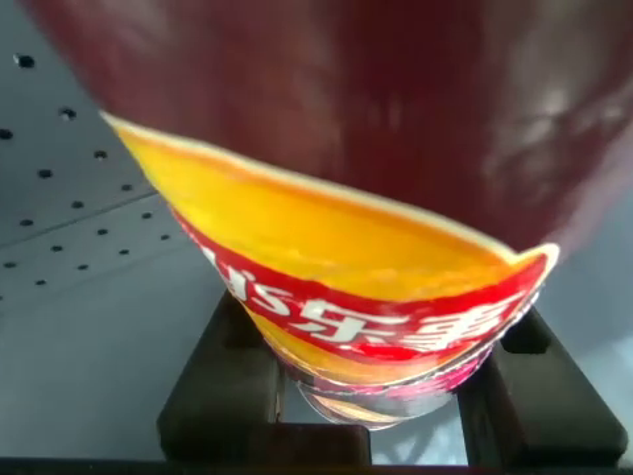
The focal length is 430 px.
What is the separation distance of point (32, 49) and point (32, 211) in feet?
0.282

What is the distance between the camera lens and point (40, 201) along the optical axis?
202 millimetres

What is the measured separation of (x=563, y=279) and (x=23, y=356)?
317 mm

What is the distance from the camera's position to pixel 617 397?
0.714ft

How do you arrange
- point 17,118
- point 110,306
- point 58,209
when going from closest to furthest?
point 17,118 < point 58,209 < point 110,306

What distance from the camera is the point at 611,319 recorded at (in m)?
0.238

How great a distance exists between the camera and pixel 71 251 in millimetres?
237

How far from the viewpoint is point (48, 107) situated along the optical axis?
16.6 cm

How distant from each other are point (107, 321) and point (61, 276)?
0.037 m

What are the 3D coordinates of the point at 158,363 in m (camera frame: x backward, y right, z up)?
(-0.238, -0.086, -0.069)

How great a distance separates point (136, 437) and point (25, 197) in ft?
0.420

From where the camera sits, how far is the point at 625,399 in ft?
0.712

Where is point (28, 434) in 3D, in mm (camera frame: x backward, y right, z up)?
(-227, -151, -104)

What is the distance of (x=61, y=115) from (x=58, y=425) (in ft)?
0.528

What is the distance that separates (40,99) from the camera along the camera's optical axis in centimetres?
16.2

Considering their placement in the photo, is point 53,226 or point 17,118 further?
point 53,226

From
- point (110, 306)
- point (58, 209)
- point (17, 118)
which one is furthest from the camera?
point (110, 306)

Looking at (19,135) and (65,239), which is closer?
(19,135)

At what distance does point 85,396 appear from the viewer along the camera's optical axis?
23.3 cm

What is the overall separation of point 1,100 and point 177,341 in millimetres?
142

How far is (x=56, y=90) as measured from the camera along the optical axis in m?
0.162

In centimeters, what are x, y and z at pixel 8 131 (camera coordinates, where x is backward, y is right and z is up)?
(-17.1, -12.0, 4.1)

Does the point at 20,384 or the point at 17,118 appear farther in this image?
the point at 20,384
